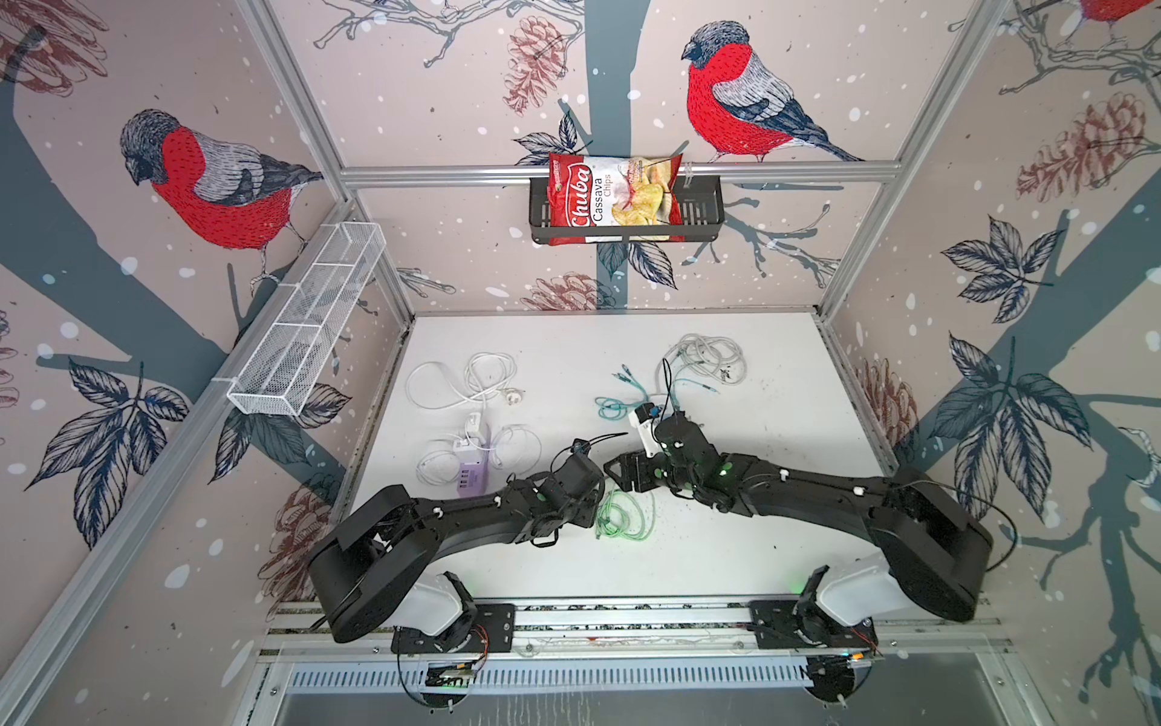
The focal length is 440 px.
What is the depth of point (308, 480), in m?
0.867
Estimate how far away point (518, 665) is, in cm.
71.6
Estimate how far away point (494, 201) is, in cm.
103.7
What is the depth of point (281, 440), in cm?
79.6
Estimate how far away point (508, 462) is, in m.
0.947
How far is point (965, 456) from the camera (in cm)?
81.4
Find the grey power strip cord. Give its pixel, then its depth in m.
(720, 359), 1.132 m
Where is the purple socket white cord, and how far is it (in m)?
(490, 376), 1.103 m
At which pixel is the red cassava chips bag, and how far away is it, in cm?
(594, 190), 90.8 cm
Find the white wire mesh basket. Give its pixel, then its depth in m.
(282, 366), 0.726 m
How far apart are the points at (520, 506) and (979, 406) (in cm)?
81.1
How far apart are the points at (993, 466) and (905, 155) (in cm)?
63.8
